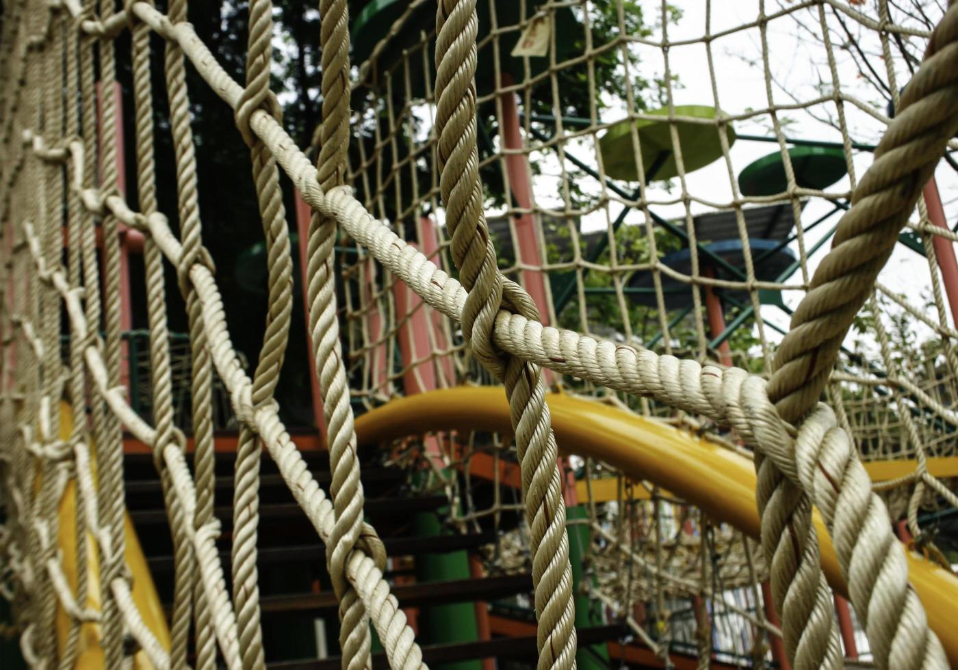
Measured point to point, the point at 661,385 and the red-pink painted pole @ 120,228 are 4.10 meters apart.
Seen from the camera, the point at 661,385 lies at a depth of 1.73 meters.
The camera is separated from the point at 334,40 by 1.96 meters.
The distance from the camera to the red-pink painted pole @ 120,228 is 5.33 meters.
As the crow flies, the point at 191,258 to the point at 794,353 is 1.15 meters.
Relative to the camera, the point at 794,353 sits at a depth of 1.67 meters.
The distance from the camera to the point at 191,258 comes out to 2.24 meters.
